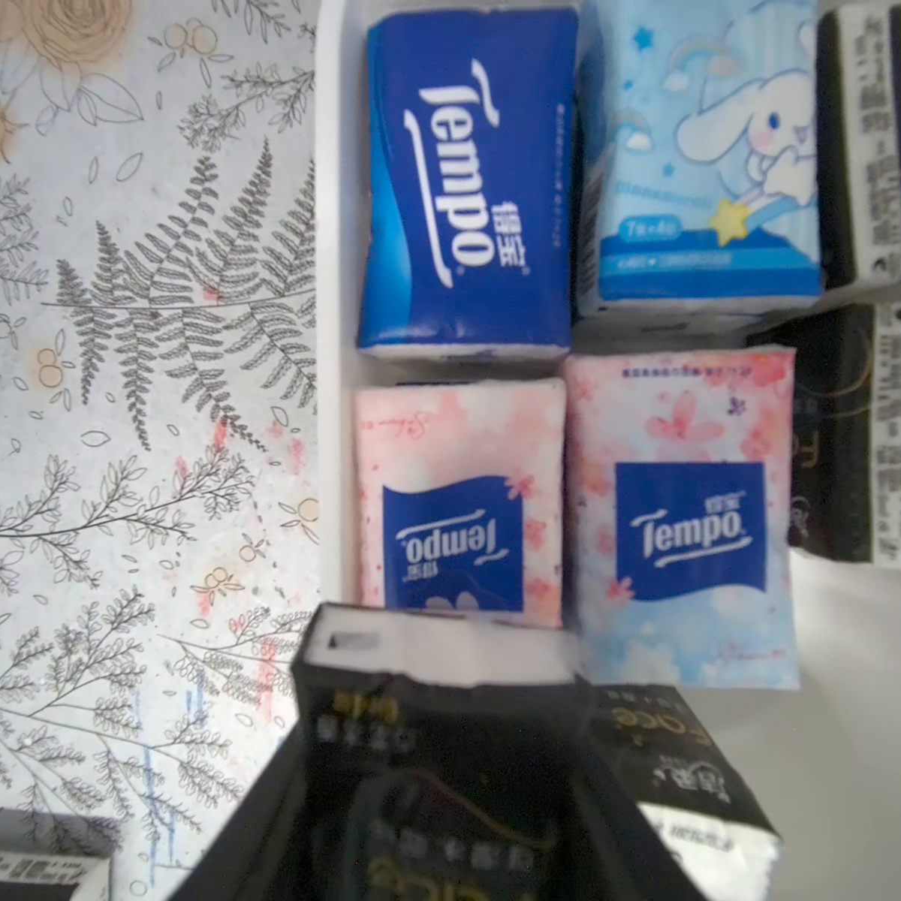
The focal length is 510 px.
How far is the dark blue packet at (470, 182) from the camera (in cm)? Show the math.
True size ≈ 4.6 cm
Edge pixels: (371, 180), (571, 185)
Size in pixels = √((571 − 371)² + (185 − 180)²) = 200 px
Depth = focal length × true size / size in pixels = 510 × 4.6 / 200 = 11.7 cm
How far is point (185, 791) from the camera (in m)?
0.189
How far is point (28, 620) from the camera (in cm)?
18.9
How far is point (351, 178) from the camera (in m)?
0.116
